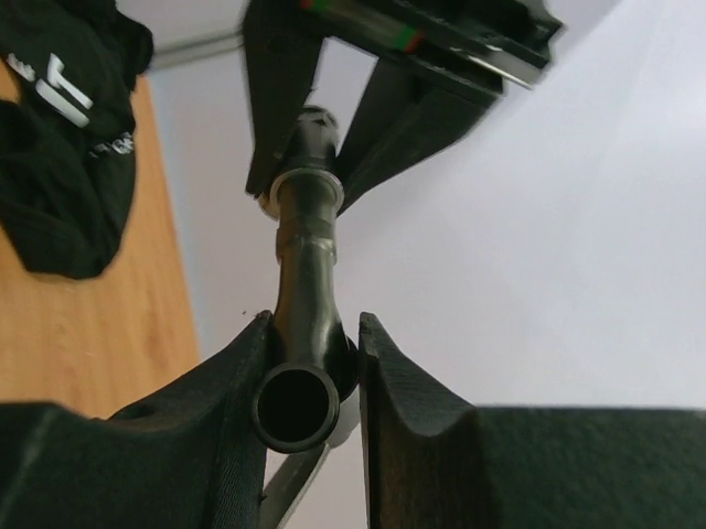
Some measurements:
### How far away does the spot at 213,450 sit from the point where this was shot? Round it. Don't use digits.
Seven centimetres.

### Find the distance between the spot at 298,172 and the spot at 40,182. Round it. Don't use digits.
Thirty-four centimetres.

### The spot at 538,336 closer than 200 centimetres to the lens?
Yes.

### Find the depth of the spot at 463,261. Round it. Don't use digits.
Seventy-six centimetres.

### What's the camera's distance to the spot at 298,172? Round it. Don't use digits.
Sixteen centimetres.

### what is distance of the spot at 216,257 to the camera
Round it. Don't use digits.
Seventy-six centimetres.

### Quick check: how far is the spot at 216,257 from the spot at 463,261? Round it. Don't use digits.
Thirty-nine centimetres.

